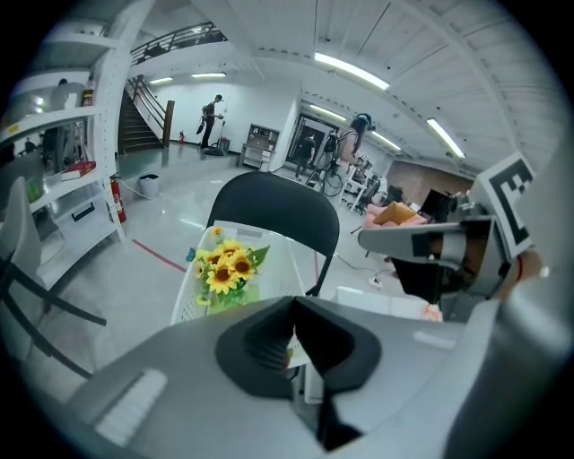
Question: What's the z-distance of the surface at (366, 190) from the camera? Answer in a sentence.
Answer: The surface at (366, 190) appears at a camera distance of 3246 mm.

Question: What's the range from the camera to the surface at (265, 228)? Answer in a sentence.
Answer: The distance between the lens and the surface at (265, 228) is 436 mm.

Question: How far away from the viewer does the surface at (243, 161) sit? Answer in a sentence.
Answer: Along the camera's viewing axis, the surface at (243, 161) is 3611 mm out.

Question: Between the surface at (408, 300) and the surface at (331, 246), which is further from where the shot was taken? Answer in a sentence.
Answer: Looking at the surface at (331, 246) and the surface at (408, 300), the one further back is the surface at (408, 300).

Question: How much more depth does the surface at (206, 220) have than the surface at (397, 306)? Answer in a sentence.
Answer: Taking the surface at (397, 306) as the reference, the surface at (206, 220) is farther away by 745 mm.

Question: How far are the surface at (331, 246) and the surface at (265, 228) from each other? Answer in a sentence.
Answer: Taking depth into account, the surface at (331, 246) and the surface at (265, 228) are 228 mm apart.

